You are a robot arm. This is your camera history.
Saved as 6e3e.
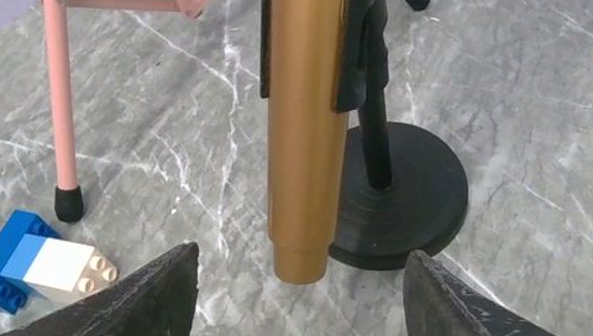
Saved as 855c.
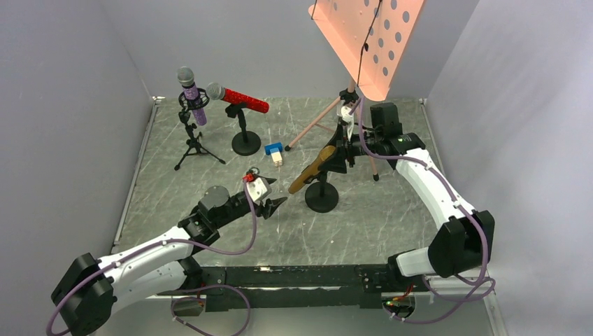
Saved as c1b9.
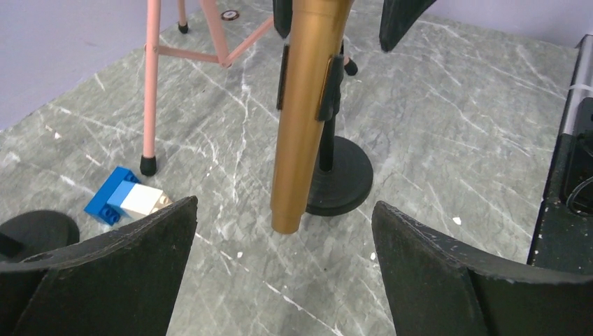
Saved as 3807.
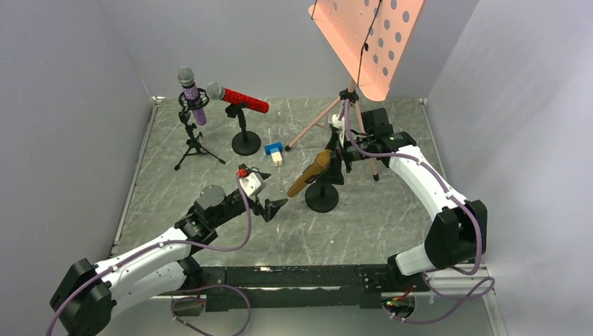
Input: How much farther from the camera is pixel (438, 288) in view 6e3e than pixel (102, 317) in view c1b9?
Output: 3.1cm
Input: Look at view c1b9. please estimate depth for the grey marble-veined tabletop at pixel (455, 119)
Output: 42.8cm
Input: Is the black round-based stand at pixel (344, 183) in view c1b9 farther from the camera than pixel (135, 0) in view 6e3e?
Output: No
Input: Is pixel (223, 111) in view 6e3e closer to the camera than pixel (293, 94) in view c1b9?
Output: No
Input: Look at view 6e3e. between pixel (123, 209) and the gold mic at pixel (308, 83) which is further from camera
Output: Pixel (123, 209)
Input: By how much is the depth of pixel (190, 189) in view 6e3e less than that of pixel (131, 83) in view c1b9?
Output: 11.7cm
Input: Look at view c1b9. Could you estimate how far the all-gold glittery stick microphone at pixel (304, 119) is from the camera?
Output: 20.8cm
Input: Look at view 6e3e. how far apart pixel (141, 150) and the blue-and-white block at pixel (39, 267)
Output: 12.9cm
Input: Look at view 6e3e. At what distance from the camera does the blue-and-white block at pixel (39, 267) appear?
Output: 34.7cm
